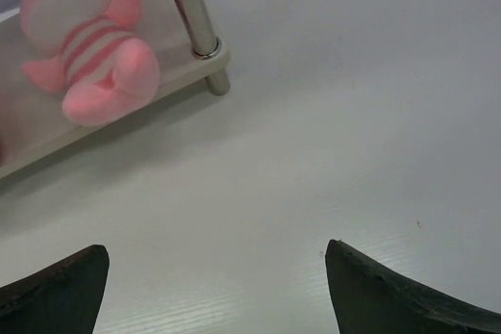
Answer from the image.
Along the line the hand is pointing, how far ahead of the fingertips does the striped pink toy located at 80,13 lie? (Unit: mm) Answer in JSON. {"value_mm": 256}
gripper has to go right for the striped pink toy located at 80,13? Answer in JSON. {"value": false}
